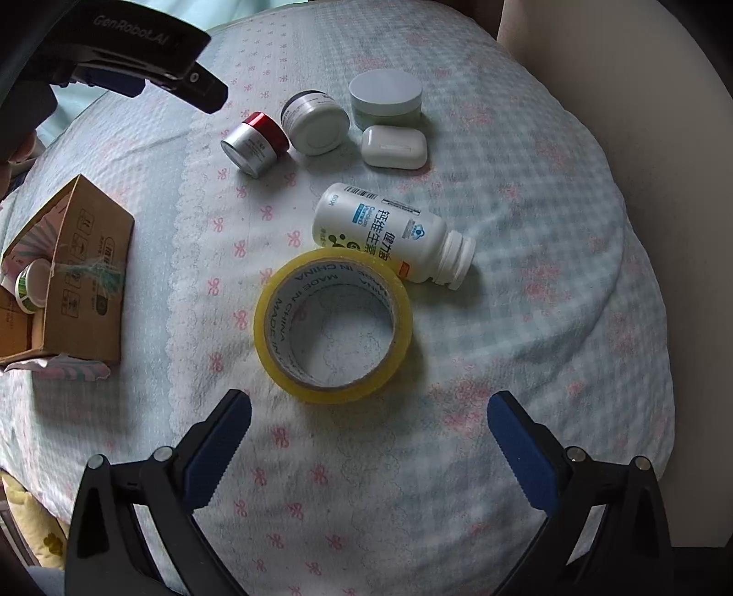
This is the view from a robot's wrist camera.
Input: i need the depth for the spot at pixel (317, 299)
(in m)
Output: 0.201 m
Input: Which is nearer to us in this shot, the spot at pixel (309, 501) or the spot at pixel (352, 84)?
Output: the spot at pixel (309, 501)
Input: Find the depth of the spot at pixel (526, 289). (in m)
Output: 0.194 m
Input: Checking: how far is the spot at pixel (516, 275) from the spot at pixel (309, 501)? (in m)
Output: 0.230 m
